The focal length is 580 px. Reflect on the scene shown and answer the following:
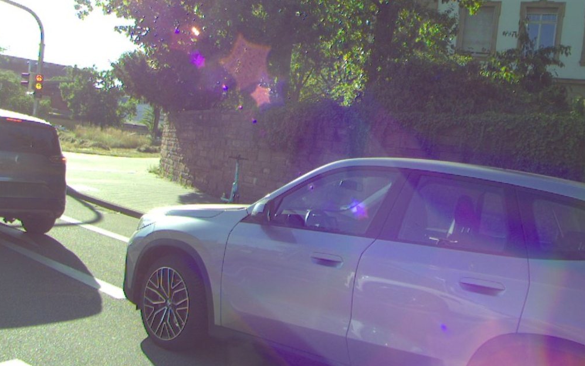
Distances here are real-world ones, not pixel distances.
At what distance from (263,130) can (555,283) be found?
11876 millimetres

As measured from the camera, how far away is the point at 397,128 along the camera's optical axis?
11.5 metres

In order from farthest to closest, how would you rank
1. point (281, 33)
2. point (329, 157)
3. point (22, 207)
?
point (281, 33) > point (329, 157) > point (22, 207)

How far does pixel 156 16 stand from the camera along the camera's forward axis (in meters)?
19.9

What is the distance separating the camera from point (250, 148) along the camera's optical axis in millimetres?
15057

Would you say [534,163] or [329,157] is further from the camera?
[329,157]

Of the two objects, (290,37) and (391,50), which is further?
(391,50)

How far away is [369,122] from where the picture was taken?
11.9 meters

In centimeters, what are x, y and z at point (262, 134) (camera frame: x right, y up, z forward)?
(-76, 118, 1455)

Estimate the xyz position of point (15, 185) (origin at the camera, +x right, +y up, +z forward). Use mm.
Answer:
(-3471, -25, 7200)

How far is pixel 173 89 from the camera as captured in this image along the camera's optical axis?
19156mm

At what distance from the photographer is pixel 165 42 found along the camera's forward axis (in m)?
19.3

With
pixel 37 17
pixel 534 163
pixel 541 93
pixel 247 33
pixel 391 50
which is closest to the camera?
pixel 534 163

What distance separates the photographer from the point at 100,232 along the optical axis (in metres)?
9.38

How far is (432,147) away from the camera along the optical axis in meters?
11.0

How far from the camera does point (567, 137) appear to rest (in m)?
9.36

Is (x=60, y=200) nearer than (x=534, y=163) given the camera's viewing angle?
Yes

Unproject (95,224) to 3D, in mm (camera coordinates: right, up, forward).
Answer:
(-3490, -691, 10203)

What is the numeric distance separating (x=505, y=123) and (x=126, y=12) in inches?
526

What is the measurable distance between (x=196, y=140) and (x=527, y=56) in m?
9.88

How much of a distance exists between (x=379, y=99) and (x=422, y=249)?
9275 millimetres

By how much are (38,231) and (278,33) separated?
787 centimetres

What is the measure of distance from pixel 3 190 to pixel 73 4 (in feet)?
30.5
